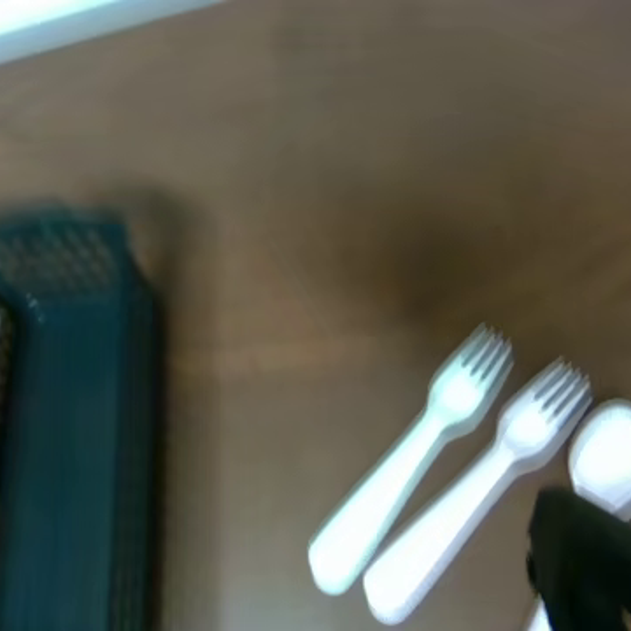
Input: Along the gripper's pointing direction, how far is the fingertip plane from the fork at (468,377) in inches?
Output: 8.1
Input: Along the gripper's pointing direction, how far is the fingertip plane from the spoon at (609,454) in inches?
Output: 6.5
Input: Say whether the arm needs to shift left or right to align with the fork at (468,377).
Output: right
Input: Looking down from my wrist, is the spoon at (609,454) off to my left?
Output: No.
